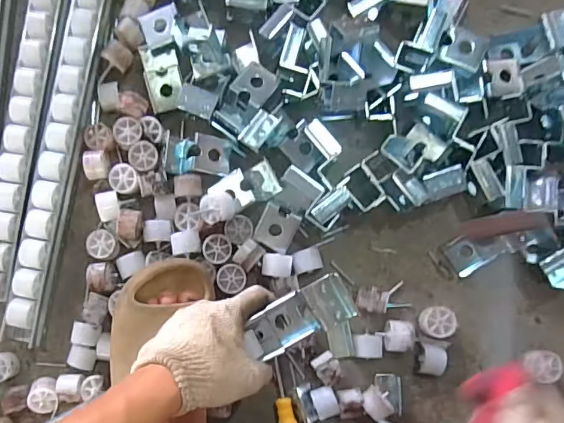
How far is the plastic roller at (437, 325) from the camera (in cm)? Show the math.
Opposite edges: (417, 322), (458, 322)
True span ≈ 4.8 cm
Span in the image = 458 - 417 = 41 px
Focal length ≈ 470 px
Depth = focal length * true span / span in the image = 470 * 4.8 / 41 = 55.0 cm
